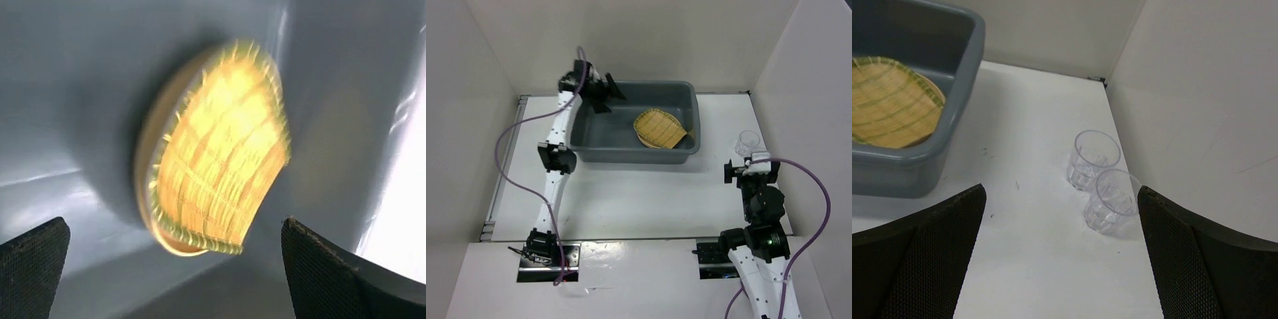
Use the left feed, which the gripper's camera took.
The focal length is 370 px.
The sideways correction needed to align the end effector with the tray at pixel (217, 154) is 3.4 centimetres to the right.
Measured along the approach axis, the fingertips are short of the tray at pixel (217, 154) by 16.1 centimetres.
